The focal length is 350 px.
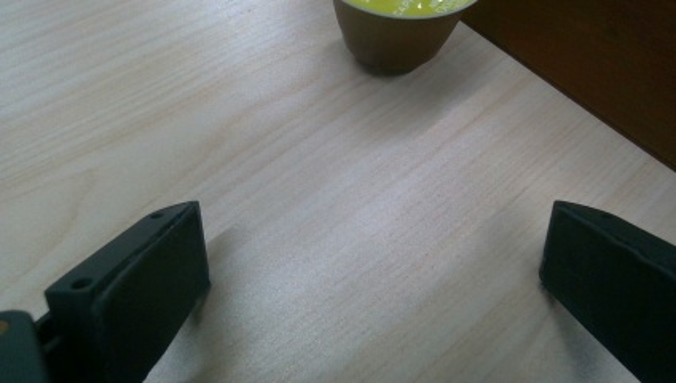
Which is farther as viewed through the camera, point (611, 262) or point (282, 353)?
point (282, 353)

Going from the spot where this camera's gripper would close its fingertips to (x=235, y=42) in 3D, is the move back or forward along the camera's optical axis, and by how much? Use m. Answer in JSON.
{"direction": "forward", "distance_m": 0.028}

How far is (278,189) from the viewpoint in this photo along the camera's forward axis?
4.41 inches

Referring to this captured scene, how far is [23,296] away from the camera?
0.096m

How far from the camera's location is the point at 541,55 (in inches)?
4.94

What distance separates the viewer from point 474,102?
0.128 m

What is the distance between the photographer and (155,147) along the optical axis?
0.119 metres

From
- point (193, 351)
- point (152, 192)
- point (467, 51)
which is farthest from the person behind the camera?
point (467, 51)

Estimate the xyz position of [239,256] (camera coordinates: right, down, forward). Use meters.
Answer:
(-0.029, 0.019, 0.102)

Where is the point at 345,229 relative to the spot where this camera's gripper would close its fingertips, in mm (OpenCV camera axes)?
(-7, 4, -7)

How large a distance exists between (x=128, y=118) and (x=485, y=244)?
129mm

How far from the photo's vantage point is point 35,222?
0.348 feet

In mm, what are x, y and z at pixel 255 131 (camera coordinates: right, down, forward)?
(-29, -21, 122)

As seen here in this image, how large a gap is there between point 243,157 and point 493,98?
9.4cm

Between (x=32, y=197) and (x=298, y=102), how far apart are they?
3.61 inches

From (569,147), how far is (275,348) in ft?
0.379

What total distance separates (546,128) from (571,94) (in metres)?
0.017

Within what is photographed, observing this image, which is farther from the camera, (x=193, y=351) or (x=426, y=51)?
(x=426, y=51)

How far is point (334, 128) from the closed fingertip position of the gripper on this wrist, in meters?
0.033

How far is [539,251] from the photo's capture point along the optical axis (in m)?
0.103

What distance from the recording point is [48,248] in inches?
4.03

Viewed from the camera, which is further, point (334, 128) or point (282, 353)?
point (334, 128)

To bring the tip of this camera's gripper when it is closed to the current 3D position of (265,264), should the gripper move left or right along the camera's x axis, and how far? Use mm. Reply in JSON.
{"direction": "left", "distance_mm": 31}

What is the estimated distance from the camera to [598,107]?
119mm

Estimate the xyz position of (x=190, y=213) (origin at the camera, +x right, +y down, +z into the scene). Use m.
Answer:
(-0.033, 0.005, 0.078)

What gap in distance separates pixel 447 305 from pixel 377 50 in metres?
0.085

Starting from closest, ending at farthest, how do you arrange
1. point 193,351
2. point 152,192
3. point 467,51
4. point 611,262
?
point 611,262 < point 193,351 < point 152,192 < point 467,51
